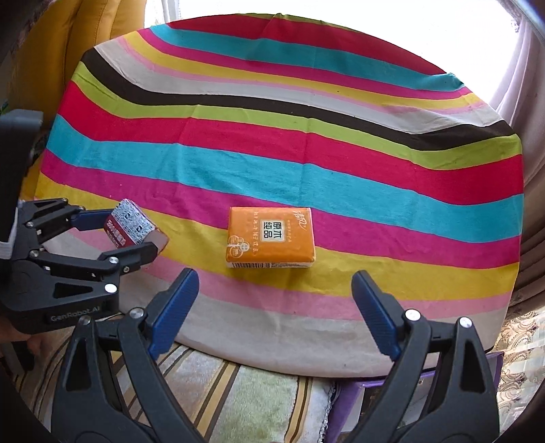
1. Which one is farther, camera-wise: the surface at (363, 55) or the surface at (373, 168)?
The surface at (363, 55), by depth.
2. Tell me the distance between the surface at (363, 55) and the surface at (411, 312).
It comes to 53.6 centimetres.
3. How long would a straight line from the surface at (373, 168) to the surface at (379, 138) be?
That's roughly 8.4 centimetres.
4. Along the viewing direction, how far away is the surface at (409, 148)?
Somewhere near 30.5 centimetres.
5. Who's farther from the camera here, the surface at (380, 176) or the surface at (411, 312)?
The surface at (380, 176) is further.
6. Tell me how far into the scene the surface at (395, 172) sits, measured from the camera.
26.7 centimetres or so.
